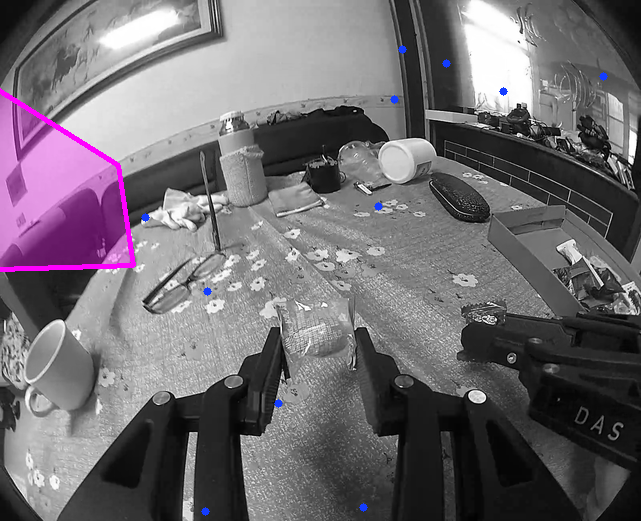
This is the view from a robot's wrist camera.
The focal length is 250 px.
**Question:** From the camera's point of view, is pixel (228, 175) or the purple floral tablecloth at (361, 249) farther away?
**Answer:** Pixel (228, 175) is deeper.

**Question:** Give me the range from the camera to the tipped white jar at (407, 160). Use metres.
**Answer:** It's roughly 0.402 meters from the lens.

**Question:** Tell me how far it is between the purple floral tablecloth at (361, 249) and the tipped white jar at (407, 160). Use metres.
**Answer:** Around 0.244 meters.

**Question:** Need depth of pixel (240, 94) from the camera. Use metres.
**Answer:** Close to 1.190 meters.

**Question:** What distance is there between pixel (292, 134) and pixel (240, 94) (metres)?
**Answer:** approx 0.464 meters

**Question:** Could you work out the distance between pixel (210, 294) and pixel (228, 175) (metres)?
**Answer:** ~0.269 meters

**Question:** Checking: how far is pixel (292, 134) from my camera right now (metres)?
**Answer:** Maybe 1.268 meters.

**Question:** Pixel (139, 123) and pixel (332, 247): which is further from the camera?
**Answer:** Pixel (139, 123).

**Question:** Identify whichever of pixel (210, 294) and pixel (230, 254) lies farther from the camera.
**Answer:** I'd go with pixel (230, 254).

